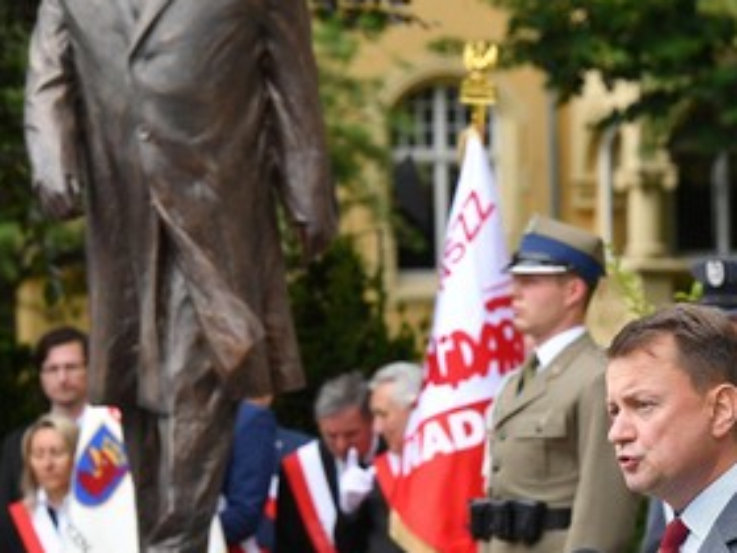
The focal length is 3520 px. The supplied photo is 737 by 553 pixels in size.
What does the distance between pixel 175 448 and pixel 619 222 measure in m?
35.8

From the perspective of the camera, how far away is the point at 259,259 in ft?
37.0

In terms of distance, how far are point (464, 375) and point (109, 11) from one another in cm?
265

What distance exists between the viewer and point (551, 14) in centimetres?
3042

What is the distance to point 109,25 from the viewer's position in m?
11.2

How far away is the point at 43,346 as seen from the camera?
15.3m

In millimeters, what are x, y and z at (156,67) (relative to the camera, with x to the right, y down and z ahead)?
(-661, -654, 11050)

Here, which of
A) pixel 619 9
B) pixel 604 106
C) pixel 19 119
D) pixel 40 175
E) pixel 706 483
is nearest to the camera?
pixel 706 483

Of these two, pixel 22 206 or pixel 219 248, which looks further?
pixel 22 206

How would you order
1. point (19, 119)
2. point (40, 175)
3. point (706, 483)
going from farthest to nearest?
1. point (19, 119)
2. point (40, 175)
3. point (706, 483)

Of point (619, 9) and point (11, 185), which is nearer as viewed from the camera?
point (11, 185)

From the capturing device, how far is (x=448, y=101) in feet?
157

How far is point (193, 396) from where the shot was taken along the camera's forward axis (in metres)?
11.2

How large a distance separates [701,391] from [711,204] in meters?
40.6

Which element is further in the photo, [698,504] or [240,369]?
[240,369]

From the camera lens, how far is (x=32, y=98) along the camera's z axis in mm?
11101

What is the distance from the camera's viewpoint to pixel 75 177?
36.1 ft

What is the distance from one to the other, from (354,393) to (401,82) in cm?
3141

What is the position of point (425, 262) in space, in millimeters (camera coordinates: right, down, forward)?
(765, -196, 47674)

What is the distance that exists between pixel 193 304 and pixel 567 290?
3.90ft

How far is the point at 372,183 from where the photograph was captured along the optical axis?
3988 cm

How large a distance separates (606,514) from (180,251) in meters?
1.63

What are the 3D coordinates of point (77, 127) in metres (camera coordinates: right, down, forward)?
(-0.92, -0.47, 11.23)
